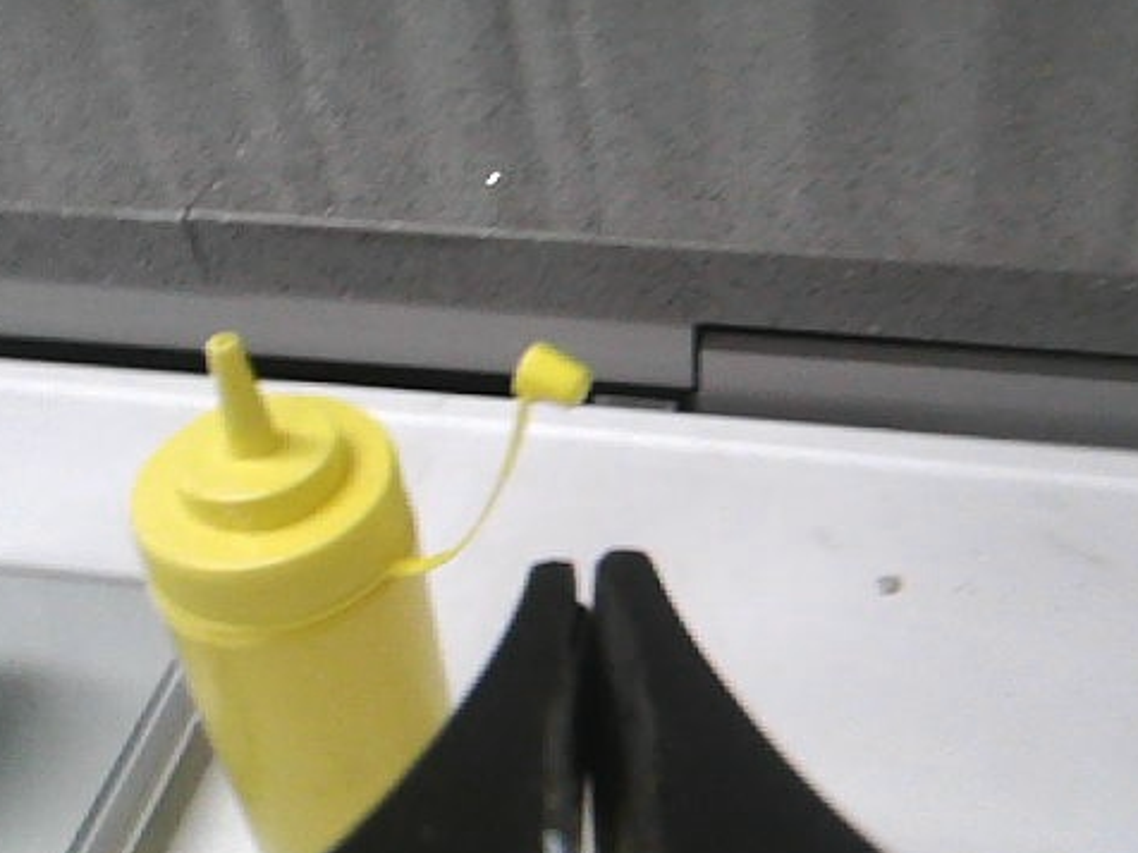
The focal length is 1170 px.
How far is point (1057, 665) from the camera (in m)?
0.411
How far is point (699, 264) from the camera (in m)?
0.483
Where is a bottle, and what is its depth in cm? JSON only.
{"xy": [297, 627], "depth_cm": 25.7}
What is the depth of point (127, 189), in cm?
54.5
